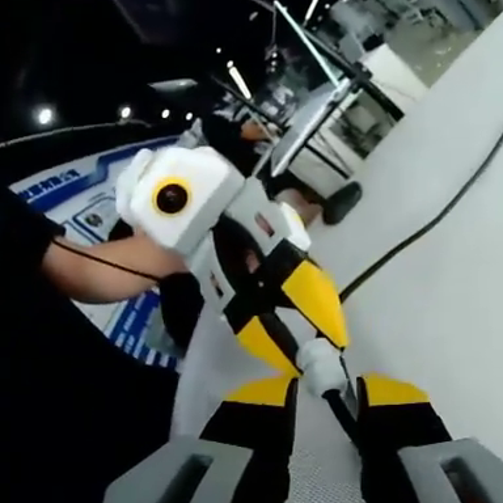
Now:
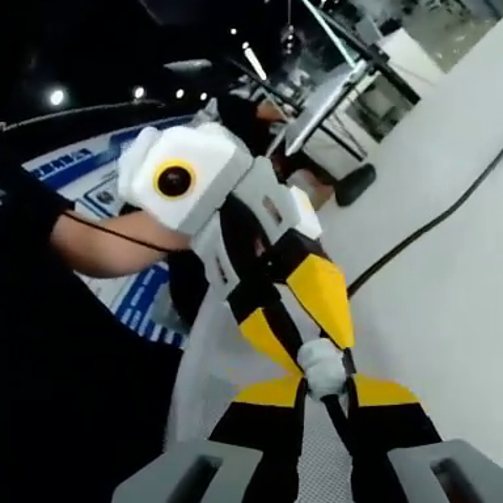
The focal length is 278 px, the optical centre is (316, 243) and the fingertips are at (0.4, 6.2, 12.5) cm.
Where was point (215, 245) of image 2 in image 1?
[209, 262]
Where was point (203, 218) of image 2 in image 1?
[198, 236]
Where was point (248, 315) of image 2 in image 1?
[245, 324]
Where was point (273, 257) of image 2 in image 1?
[267, 268]
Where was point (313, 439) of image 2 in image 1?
[305, 438]
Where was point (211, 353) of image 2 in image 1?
[207, 374]
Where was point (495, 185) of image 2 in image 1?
[480, 194]
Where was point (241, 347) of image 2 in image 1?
[236, 367]
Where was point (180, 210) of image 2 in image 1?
[177, 227]
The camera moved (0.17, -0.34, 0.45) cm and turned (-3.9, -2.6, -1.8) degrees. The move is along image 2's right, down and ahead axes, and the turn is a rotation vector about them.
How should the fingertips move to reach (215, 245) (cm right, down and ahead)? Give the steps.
Match in image 1: (209, 262)
Lens distortion: small
Corrected for the turn = (209, 262) rotated by (3.9, 2.6, 1.8) degrees = (223, 240)
Shift in x = 223 − 215 = 8 px, too small to triangulate
Estimated depth ≈ 17.8 cm
Right of the camera ≈ -6.8 cm
Down from the camera ≈ 0.1 cm
From the fingertips = (right, down, depth) − fingertips = (-6.8, 0.1, 17.8) − (0.4, 6.2, 12.5) = (-7.2, -6.1, 5.3) cm
Is that point where the fingertips would close? no
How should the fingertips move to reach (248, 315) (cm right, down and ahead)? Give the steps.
Match in image 1: (245, 324)
Lens distortion: too large to triangulate
Estimated depth ≈ 16.2 cm
Right of the camera ≈ -4.1 cm
Down from the camera ≈ 4.3 cm
From the fingertips = (right, down, depth) − fingertips = (-4.1, 4.3, 16.2) − (0.4, 6.2, 12.5) = (-4.5, -1.9, 3.7) cm
Is that point where the fingertips would close? no
